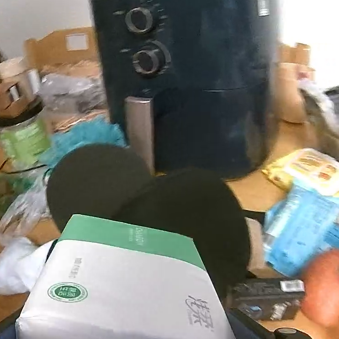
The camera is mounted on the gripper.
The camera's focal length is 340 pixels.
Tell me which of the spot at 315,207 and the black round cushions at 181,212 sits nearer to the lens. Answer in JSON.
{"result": "black round cushions at 181,212"}
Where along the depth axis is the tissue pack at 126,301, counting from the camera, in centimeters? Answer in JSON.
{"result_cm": 11.9}
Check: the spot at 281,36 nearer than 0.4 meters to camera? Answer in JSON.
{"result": false}
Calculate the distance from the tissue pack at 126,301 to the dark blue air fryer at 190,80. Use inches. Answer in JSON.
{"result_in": 12.6}
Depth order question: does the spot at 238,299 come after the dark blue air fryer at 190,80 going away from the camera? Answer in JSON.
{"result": false}
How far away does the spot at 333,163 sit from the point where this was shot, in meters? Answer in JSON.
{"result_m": 0.431}
